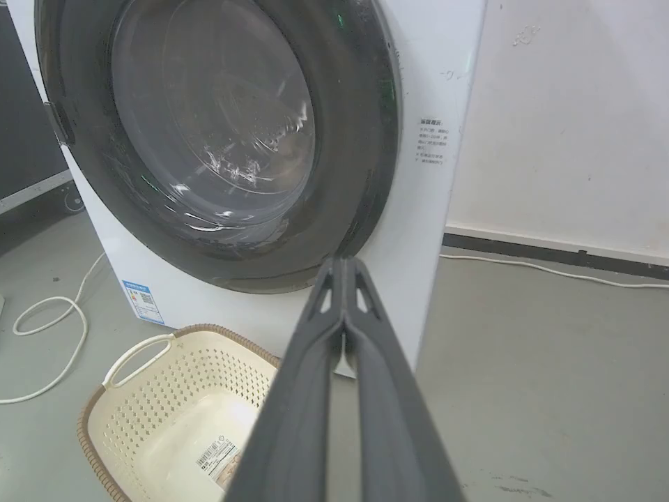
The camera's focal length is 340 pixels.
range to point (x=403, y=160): 0.376 m
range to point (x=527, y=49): 0.706 m
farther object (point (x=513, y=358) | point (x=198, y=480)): point (x=513, y=358)
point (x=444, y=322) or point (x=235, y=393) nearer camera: point (x=235, y=393)
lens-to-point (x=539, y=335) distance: 0.745 m
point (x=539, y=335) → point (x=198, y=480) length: 0.720 m
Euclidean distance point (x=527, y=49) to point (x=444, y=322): 0.620 m
